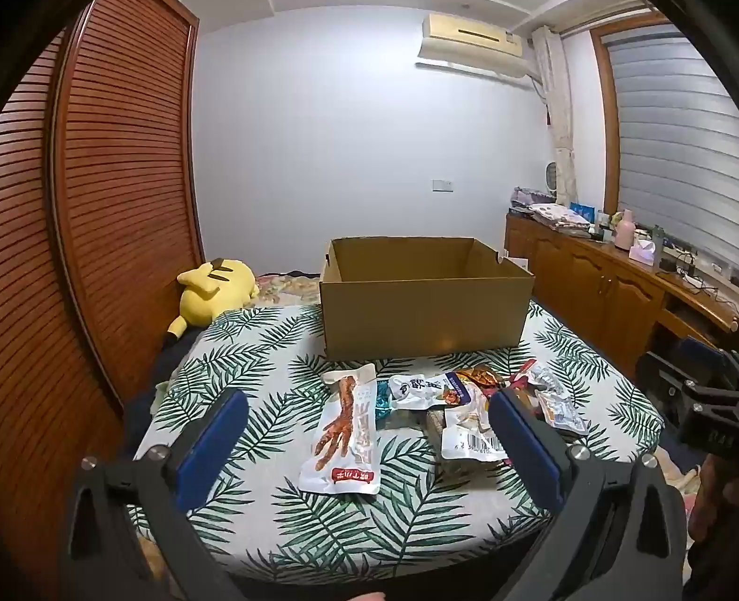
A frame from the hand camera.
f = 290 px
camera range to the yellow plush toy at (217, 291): 955 mm
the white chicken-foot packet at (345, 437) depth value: 265 mm
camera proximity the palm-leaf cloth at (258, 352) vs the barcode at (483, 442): the barcode
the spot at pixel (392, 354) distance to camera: 412 mm
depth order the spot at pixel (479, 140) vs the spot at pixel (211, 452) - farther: the spot at pixel (479, 140)
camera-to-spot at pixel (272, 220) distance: 2043 mm
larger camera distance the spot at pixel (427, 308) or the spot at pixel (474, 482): the spot at pixel (427, 308)
